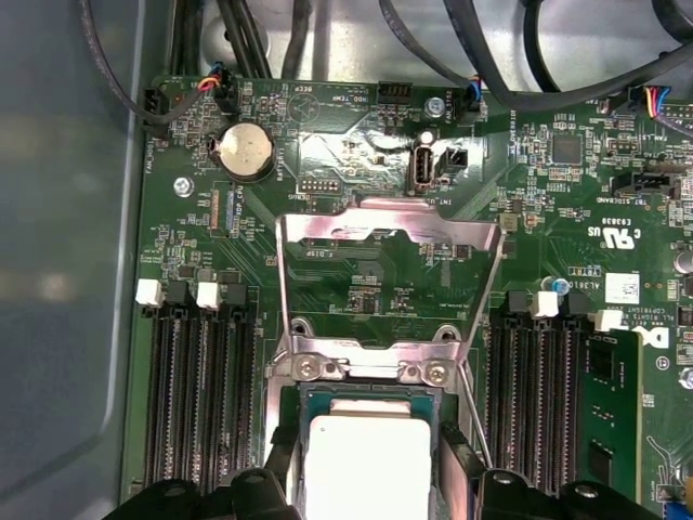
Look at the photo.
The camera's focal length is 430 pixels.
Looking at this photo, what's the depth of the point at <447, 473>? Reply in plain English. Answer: I'd say 139mm.
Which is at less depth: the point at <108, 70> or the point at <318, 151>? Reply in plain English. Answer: That's the point at <108, 70>.
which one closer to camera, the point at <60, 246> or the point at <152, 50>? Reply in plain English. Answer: I'd say the point at <60, 246>.
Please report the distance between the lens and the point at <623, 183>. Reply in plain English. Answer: 158mm, roughly.
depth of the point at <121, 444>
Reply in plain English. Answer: It's roughly 157mm from the lens.
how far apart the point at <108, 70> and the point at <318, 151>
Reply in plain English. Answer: Somewhere around 73mm.
